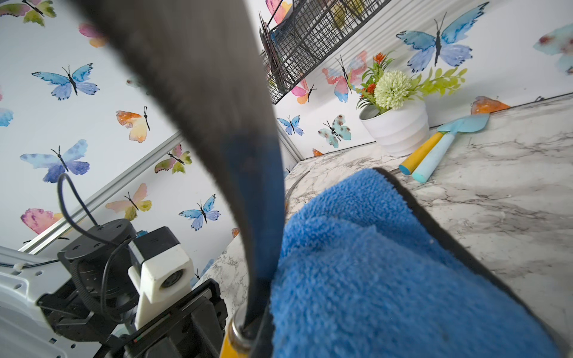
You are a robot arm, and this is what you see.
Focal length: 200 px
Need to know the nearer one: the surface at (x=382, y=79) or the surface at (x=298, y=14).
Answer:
That would be the surface at (x=382, y=79).
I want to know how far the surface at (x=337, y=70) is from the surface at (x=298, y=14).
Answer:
Around 167mm.
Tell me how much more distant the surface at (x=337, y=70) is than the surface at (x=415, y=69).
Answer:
The surface at (x=337, y=70) is 121mm farther back.
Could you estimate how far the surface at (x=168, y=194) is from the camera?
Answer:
About 712mm from the camera.
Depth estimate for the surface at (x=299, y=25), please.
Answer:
I'd say 503mm.
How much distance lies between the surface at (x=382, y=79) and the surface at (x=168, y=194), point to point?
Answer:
About 727mm.
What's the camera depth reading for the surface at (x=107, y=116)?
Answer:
About 642mm.
